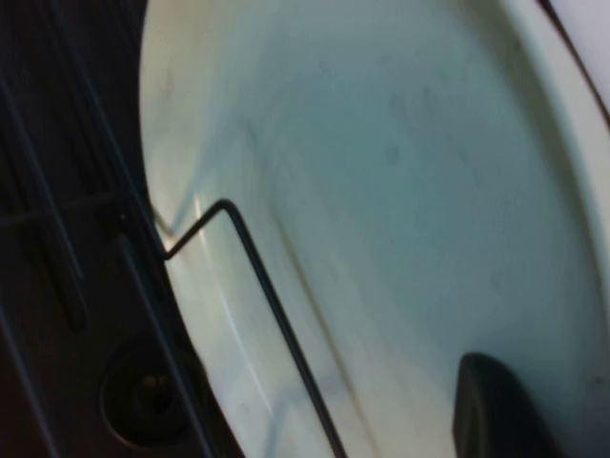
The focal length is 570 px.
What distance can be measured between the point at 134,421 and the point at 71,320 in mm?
51

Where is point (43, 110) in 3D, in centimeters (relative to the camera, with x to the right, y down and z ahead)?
(-11.7, -5.8, 26.9)

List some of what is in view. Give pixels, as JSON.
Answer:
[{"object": "plate", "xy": [399, 173]}, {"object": "rack wire", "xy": [257, 266]}]

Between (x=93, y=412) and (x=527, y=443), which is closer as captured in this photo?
(x=527, y=443)

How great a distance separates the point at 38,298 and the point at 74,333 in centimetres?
2.1

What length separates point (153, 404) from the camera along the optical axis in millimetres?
252

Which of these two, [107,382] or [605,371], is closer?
[605,371]

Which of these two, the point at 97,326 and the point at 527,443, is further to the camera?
the point at 97,326

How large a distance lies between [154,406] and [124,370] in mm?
21

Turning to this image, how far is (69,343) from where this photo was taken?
24.6cm

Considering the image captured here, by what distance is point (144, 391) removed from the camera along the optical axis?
0.828 feet

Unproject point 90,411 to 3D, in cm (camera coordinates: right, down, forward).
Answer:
(-8.6, 7.3, 24.2)

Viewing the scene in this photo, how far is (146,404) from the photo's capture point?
0.827 ft

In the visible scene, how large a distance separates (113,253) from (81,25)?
11.7cm

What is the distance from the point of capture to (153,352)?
0.844ft

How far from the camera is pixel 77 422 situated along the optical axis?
23.9 cm

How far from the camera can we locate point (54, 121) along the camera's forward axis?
269 mm

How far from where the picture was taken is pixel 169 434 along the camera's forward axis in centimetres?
25.2
